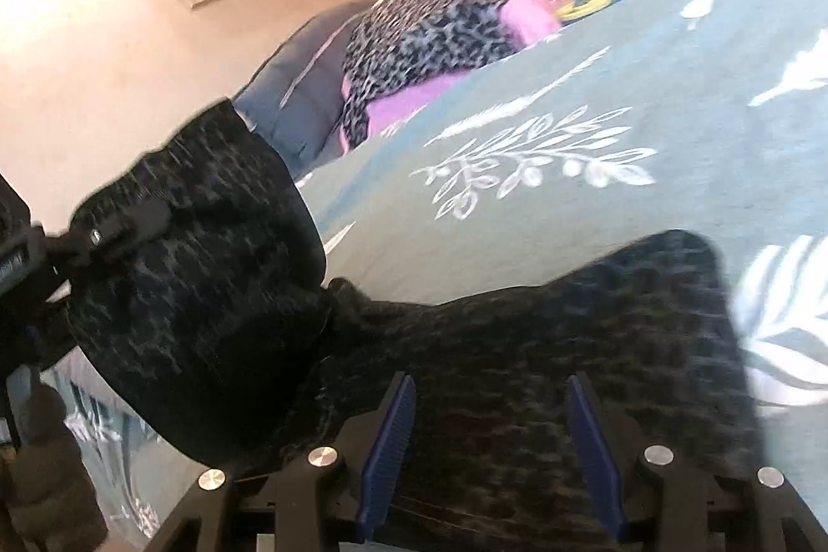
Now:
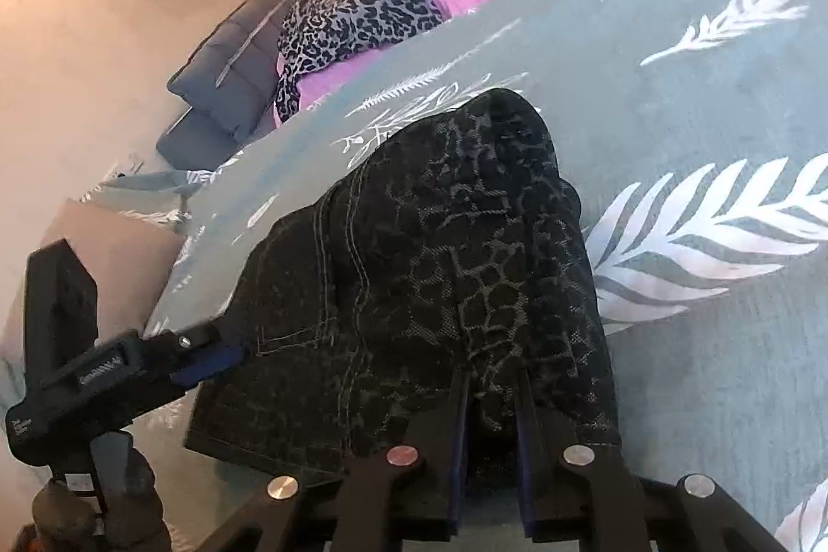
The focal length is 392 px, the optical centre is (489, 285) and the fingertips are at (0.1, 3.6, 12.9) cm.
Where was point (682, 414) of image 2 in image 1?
out of view
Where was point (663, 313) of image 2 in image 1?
[814, 397]
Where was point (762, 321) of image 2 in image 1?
out of view
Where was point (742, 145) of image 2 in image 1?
out of view
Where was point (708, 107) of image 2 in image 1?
out of view
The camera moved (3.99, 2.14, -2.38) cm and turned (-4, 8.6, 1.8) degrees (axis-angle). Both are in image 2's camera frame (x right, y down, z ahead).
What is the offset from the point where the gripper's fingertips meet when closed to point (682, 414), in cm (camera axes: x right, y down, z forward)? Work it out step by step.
Same point in image 1: out of view, so can't triangulate
Depth by eye ≈ 12.8 cm
Right of the camera ≈ 7.2 cm
Down from the camera ≈ 4.8 cm
From the fingertips = (right, down, depth) − fingertips = (7.2, 4.8, 12.8) − (0.1, 3.6, 12.9) = (7.1, 1.2, -0.1) cm
Would the fingertips close on that exact spot? no
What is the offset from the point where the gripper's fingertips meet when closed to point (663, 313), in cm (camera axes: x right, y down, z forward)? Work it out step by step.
Same point in image 1: (814, 397)
Lens distortion: too large to triangulate
Depth by eye ≈ 15.9 cm
Right of the camera ≈ 7.6 cm
Down from the camera ≈ 1.2 cm
From the fingertips = (right, down, depth) − fingertips = (7.6, 1.2, 15.9) − (0.1, 3.6, 12.9) = (7.5, -2.4, 3.0) cm
Would the fingertips close on that exact spot? no
